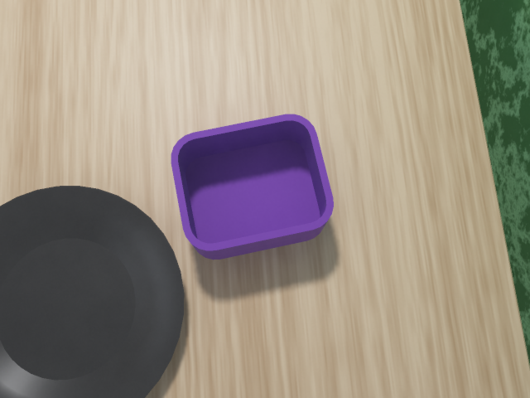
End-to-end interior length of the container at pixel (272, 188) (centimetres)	13 centimeters
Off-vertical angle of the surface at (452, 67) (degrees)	90 degrees
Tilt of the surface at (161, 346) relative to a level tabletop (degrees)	22 degrees
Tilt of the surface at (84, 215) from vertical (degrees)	68 degrees
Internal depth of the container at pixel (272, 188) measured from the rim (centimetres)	5 centimeters
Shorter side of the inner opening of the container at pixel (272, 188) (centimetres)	10 centimeters
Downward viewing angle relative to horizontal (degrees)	76 degrees
